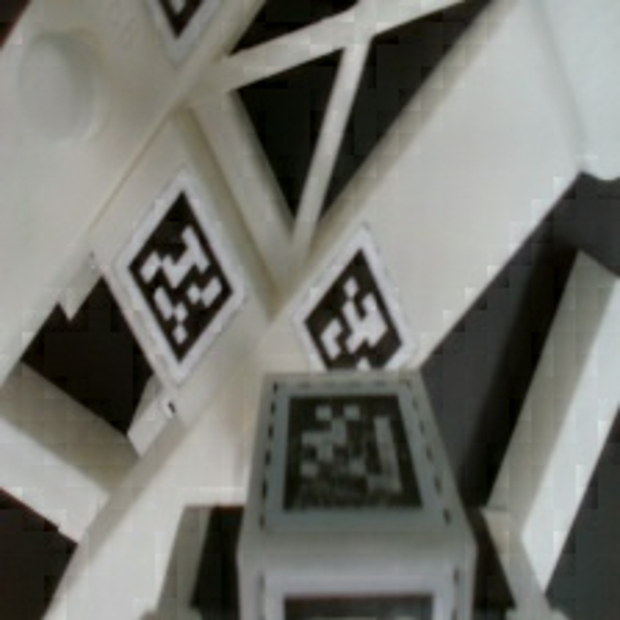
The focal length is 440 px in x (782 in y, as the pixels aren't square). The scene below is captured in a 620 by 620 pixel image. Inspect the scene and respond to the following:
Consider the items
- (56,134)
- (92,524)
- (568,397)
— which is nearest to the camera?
(56,134)

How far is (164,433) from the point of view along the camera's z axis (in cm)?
14.3

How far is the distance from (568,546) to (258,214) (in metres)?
0.22

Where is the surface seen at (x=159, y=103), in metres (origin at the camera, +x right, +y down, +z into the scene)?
(-0.039, -0.028, 0.109)

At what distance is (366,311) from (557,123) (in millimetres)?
55

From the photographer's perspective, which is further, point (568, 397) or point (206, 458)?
point (568, 397)

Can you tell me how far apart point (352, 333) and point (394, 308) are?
0.039 feet

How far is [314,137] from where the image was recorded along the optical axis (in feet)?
0.68

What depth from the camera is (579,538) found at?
9.63 inches

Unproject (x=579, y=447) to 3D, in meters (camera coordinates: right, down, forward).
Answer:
(0.122, 0.037, 0.202)

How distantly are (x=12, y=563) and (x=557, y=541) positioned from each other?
0.946ft

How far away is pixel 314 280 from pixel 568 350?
6.00 inches

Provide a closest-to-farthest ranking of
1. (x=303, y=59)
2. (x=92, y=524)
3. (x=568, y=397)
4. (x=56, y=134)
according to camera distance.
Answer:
(x=56, y=134) < (x=303, y=59) < (x=92, y=524) < (x=568, y=397)

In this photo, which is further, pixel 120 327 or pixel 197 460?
pixel 120 327

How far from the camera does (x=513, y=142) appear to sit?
0.367 feet

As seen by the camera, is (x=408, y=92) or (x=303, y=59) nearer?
(x=303, y=59)

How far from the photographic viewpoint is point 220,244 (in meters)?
0.12

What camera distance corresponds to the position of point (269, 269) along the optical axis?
0.410 ft

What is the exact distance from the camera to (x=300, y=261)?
0.12 m

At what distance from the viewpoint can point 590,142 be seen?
122mm

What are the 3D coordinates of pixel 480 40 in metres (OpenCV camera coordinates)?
(0.042, -0.038, 0.111)

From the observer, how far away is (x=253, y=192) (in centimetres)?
12.1

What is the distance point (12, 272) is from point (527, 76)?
0.14 metres
